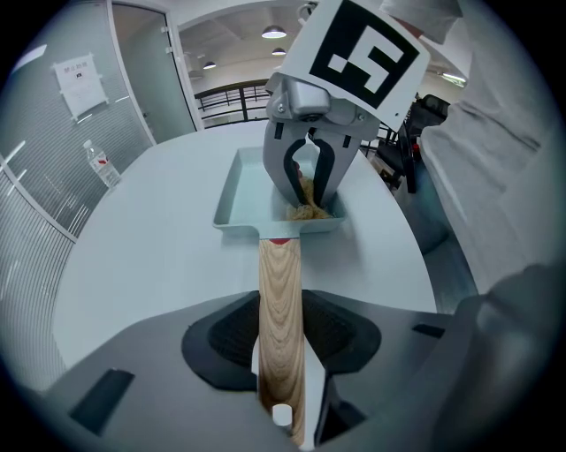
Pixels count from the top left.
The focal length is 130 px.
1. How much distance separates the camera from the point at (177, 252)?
The point at (177, 252) sits about 6.5 inches away.
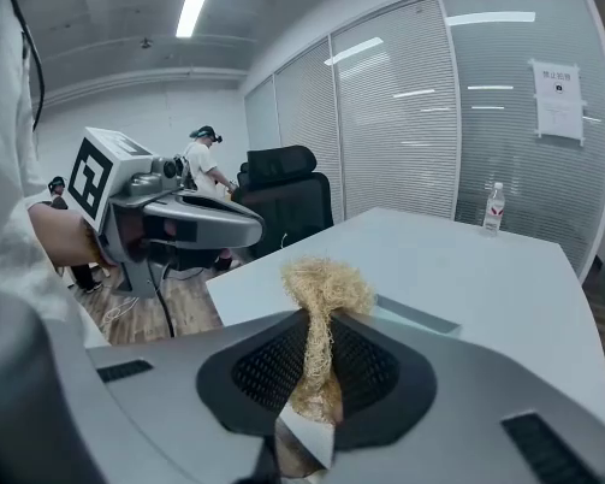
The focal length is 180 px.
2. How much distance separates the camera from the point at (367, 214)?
The point at (367, 214) sits about 34.2 inches away.
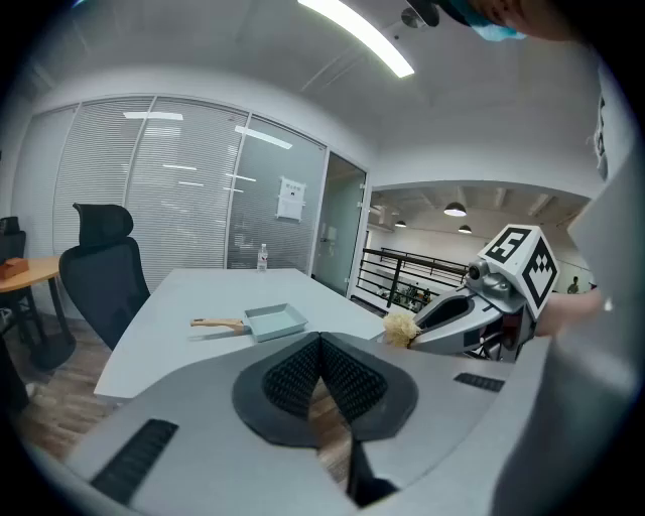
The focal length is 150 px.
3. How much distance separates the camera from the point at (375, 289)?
The point at (375, 289) sits about 103.9 inches away.
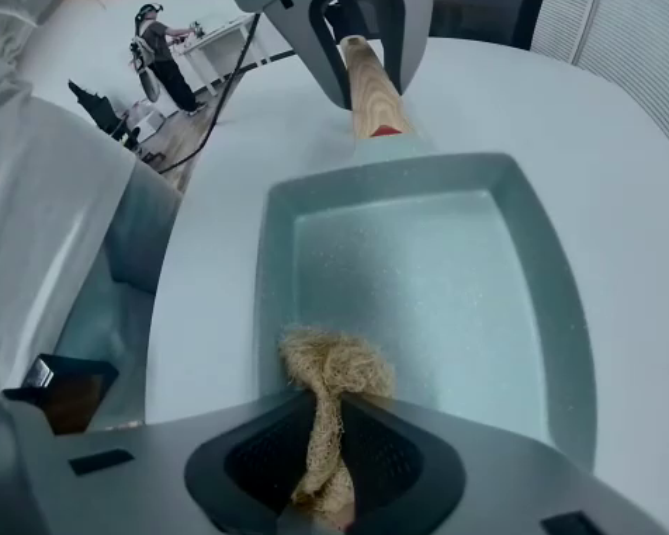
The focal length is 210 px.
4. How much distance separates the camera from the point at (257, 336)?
The point at (257, 336) sits about 3.6 inches away.
